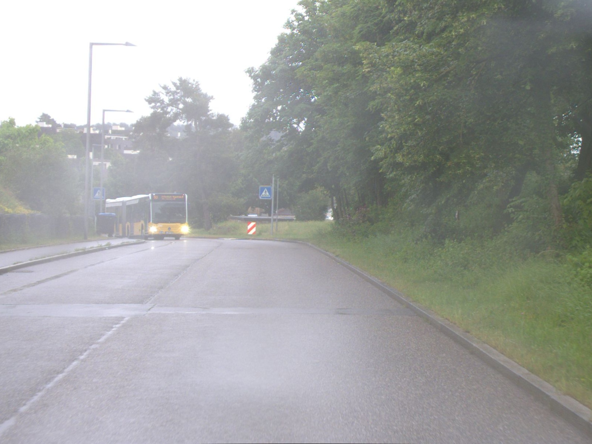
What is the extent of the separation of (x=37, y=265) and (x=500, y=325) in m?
16.5

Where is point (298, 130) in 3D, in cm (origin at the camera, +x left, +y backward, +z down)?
(-12, -6328, -456)

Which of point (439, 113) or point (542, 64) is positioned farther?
point (439, 113)

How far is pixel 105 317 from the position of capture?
49.8 ft

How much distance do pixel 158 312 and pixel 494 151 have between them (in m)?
7.61

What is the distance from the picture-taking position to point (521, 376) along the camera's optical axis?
1073 centimetres

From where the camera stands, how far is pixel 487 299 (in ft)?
52.1

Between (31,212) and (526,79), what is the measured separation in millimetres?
23924

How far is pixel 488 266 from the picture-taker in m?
20.0

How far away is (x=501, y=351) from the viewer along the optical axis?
11463 mm

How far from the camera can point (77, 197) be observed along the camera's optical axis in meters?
50.8

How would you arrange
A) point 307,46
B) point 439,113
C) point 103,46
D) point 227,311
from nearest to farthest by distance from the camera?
1. point 227,311
2. point 439,113
3. point 103,46
4. point 307,46

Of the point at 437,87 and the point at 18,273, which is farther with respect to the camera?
the point at 18,273

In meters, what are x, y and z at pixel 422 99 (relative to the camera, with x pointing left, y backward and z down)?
(-2.01, -20.13, -1.93)

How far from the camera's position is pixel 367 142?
40.6 meters

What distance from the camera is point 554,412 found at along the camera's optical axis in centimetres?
875

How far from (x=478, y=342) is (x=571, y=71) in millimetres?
11200

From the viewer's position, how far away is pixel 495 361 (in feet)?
37.1

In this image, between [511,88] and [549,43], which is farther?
[511,88]

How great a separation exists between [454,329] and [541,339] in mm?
2686

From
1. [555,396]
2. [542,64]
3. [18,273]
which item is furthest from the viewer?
[18,273]

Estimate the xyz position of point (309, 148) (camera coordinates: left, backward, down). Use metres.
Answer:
(-0.67, -64.91, -3.72)

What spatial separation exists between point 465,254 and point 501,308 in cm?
981
